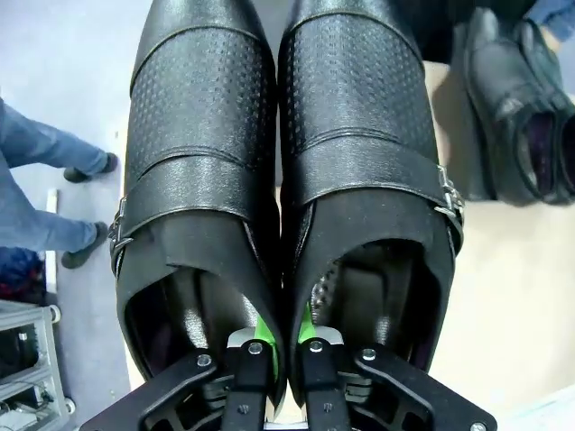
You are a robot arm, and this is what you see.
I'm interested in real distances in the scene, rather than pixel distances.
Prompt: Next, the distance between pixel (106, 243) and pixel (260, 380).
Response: From pixel (106, 243) to pixel (260, 380) it is 1.47 m.

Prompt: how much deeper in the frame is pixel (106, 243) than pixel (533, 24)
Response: The camera's distance to pixel (106, 243) is greater than its distance to pixel (533, 24) by 1.00 m.

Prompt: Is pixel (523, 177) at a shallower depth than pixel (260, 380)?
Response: no

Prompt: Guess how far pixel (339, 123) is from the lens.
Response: The distance between the lens and pixel (339, 123) is 0.12 m.

